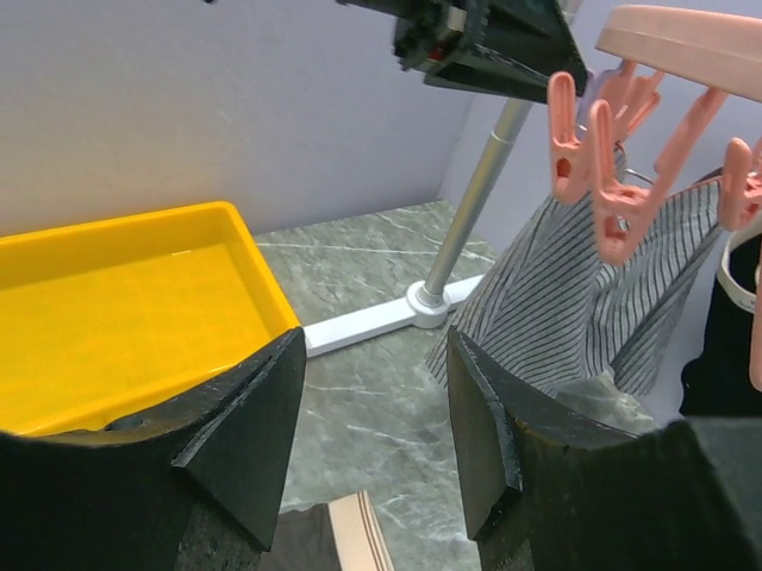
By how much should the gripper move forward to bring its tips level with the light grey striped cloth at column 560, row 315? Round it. 0.14 m.
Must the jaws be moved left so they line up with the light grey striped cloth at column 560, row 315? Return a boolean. False
